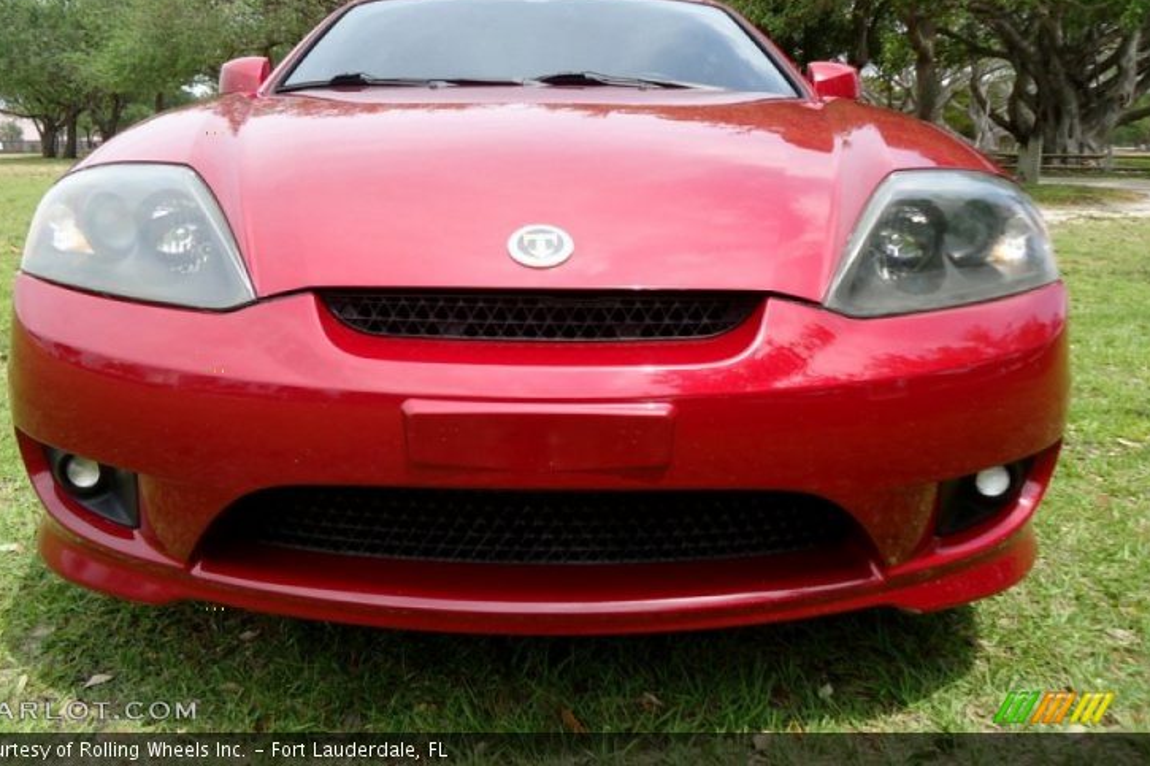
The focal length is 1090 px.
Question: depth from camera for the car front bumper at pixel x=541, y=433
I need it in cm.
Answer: 153.7 cm

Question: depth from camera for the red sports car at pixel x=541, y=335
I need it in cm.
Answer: 164.4 cm

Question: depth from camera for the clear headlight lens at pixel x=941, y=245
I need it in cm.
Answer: 177.8 cm

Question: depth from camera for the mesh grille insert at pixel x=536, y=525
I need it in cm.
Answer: 173.1 cm

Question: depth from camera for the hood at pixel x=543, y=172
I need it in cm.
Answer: 183.7 cm

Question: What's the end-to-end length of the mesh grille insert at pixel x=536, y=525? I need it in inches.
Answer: 39.3 in

